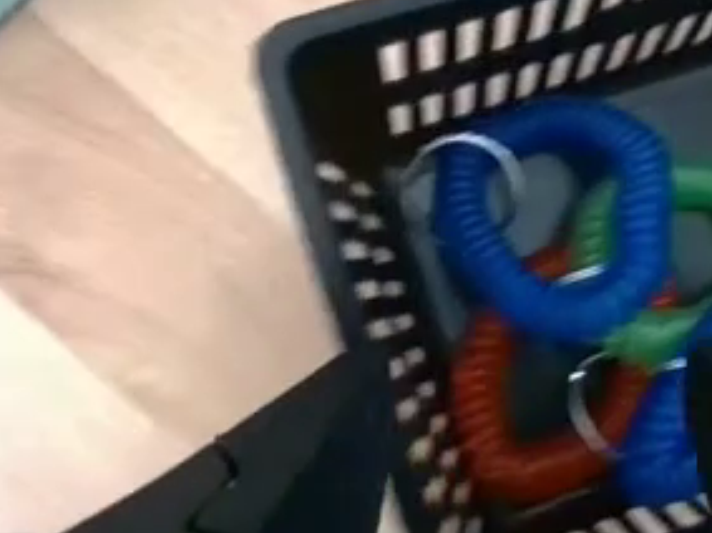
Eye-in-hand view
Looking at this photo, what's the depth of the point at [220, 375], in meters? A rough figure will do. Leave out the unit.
0.18

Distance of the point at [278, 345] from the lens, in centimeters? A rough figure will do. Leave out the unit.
18

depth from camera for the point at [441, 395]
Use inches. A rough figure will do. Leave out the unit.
7

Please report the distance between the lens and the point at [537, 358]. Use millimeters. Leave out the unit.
170

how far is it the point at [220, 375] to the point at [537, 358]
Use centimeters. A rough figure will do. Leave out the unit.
7

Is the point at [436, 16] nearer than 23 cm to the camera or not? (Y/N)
Y.

